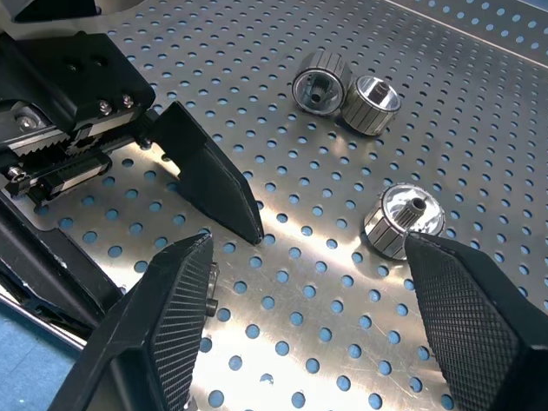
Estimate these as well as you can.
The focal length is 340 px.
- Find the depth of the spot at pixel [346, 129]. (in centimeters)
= 24.8
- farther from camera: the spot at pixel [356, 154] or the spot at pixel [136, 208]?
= spot at pixel [356, 154]
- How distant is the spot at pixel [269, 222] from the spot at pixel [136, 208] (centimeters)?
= 7.1
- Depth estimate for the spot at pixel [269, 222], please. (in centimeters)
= 19.0
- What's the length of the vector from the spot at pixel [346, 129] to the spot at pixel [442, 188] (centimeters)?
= 7.7
